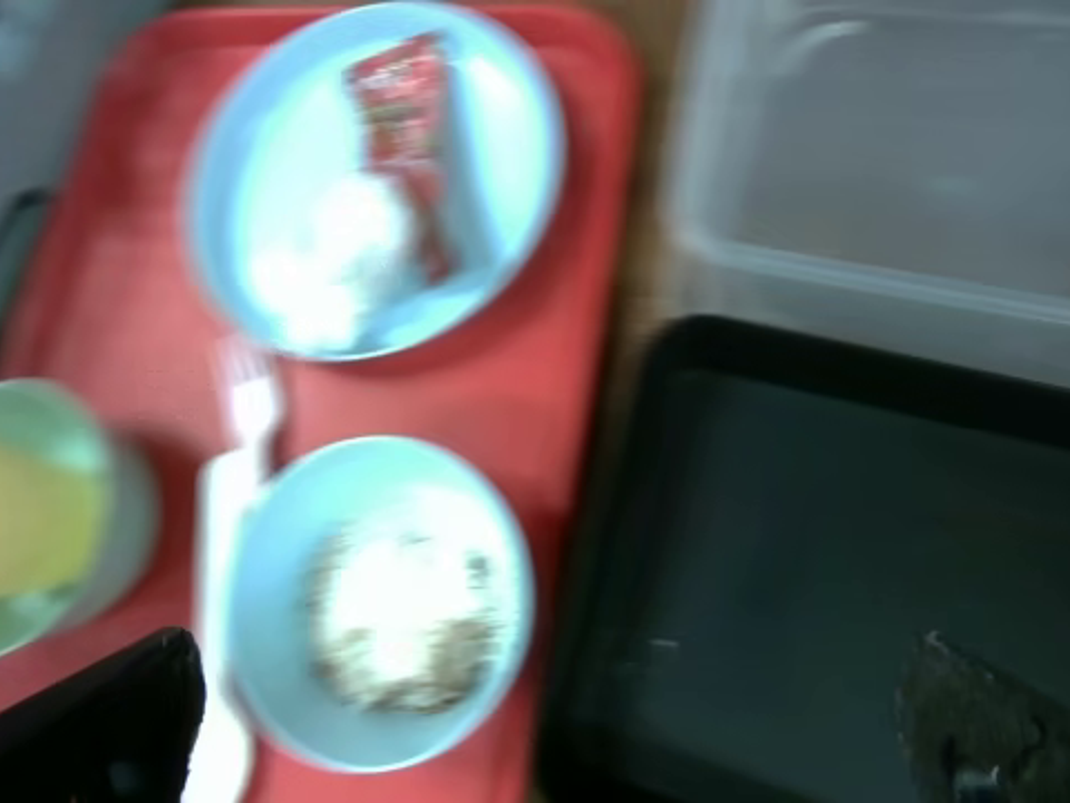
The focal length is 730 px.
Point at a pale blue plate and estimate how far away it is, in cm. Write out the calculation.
Location: (279, 146)
Edges: (232, 322), (516, 38)
Size in pixels = √((516 − 232)² + (322 − 38)²) = 402 px
Real size ≈ 18.6 cm
Distance from the camera = focal length × real size ÷ size in pixels = 730 × 18.6 ÷ 402 = 33.8 cm
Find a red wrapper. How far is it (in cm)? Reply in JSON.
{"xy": [393, 79], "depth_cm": 35.7}
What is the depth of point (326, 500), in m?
0.295
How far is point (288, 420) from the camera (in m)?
0.339
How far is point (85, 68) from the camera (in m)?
0.384
